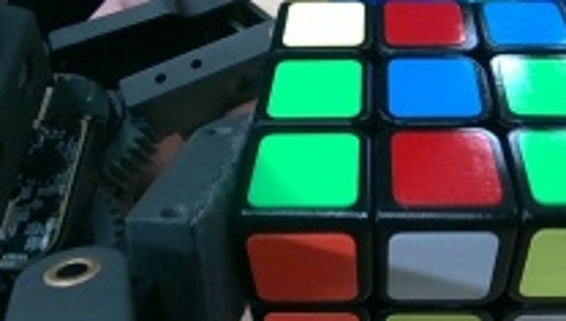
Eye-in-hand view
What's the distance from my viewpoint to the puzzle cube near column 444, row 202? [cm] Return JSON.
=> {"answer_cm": 7.7}
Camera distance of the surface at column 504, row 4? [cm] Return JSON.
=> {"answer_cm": 11.0}
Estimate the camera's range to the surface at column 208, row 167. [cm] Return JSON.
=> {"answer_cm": 8.2}
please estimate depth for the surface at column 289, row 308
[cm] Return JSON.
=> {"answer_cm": 8.9}
